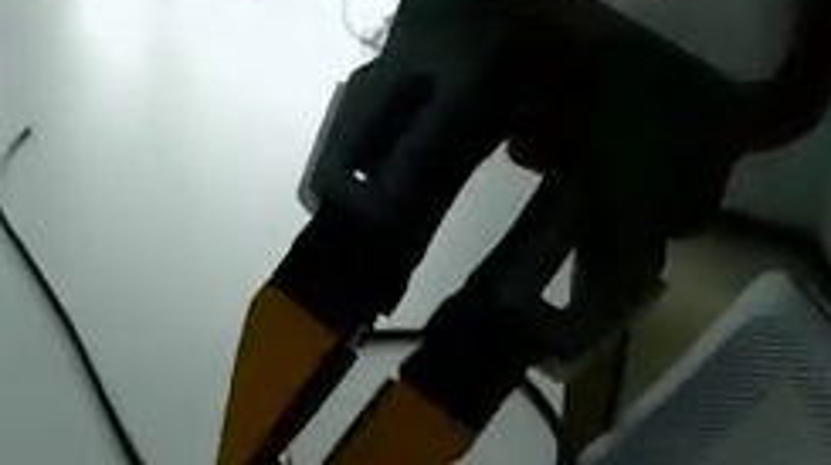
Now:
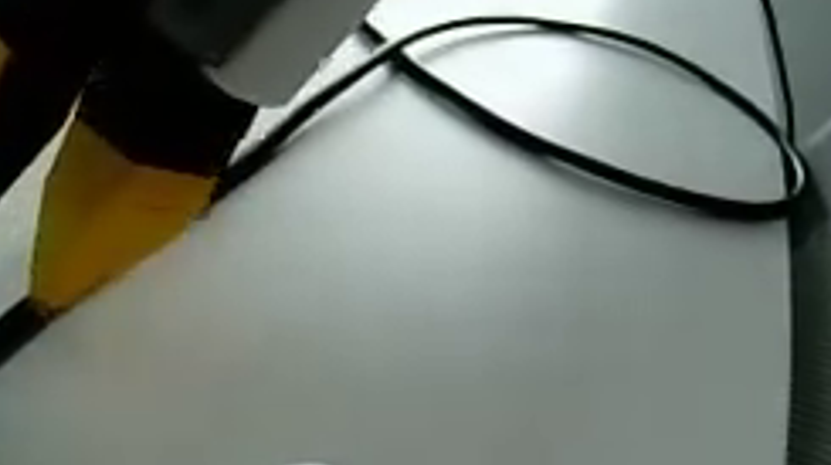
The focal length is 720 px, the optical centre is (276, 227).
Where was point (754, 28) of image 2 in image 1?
hidden
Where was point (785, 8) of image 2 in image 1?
hidden
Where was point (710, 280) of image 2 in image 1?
out of view
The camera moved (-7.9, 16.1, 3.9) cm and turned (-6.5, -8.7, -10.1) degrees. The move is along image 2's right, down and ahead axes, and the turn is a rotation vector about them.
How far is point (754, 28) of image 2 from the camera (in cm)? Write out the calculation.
Same point in image 1: hidden, so can't triangulate
Depth by eye ≈ 52.6 cm
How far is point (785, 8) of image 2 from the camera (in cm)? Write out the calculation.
Same point in image 1: hidden, so can't triangulate
Depth by eye ≈ 187.1 cm
